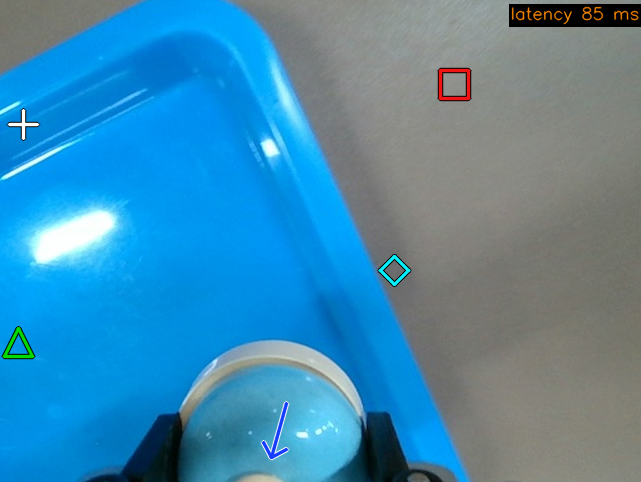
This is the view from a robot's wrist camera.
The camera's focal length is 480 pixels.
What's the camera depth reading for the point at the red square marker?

The depth is 8.2in.

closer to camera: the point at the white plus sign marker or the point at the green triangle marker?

That's the point at the white plus sign marker.

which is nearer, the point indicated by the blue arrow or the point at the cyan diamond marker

The point indicated by the blue arrow is closer.

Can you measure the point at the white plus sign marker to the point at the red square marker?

~7.0in

